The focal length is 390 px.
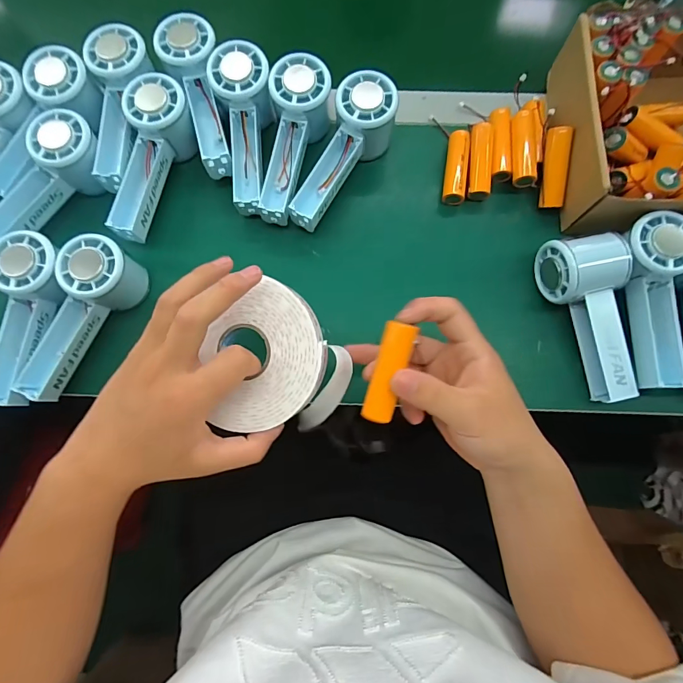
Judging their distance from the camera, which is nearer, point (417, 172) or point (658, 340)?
point (658, 340)

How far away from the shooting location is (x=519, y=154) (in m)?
0.386

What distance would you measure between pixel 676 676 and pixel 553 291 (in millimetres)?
302

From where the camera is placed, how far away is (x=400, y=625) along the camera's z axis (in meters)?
0.311

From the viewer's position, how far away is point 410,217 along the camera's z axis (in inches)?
16.49

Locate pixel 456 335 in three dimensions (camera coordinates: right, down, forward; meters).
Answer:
(0.085, -0.004, 0.292)

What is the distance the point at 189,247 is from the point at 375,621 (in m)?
0.386

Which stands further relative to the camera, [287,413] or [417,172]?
[417,172]

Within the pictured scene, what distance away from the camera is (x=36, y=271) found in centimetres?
33.9

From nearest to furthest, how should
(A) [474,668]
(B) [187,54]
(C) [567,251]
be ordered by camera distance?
(A) [474,668]
(C) [567,251]
(B) [187,54]

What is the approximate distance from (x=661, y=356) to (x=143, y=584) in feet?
3.639

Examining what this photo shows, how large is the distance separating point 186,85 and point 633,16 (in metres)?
0.417

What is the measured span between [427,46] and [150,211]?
97.6 centimetres

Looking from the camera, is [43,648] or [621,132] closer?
[43,648]

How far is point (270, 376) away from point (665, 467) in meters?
1.274

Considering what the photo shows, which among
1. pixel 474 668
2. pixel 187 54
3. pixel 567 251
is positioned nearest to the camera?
pixel 474 668

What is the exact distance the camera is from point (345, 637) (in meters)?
0.306

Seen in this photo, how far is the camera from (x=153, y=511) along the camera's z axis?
970 millimetres

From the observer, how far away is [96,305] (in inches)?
13.85

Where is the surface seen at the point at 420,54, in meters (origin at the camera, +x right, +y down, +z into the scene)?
(0.207, -0.751, 1.027)

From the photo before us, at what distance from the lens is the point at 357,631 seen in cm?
31.2

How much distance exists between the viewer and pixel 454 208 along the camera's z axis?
0.411 meters

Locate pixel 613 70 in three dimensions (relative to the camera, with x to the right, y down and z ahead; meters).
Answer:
(0.240, -0.239, 0.346)
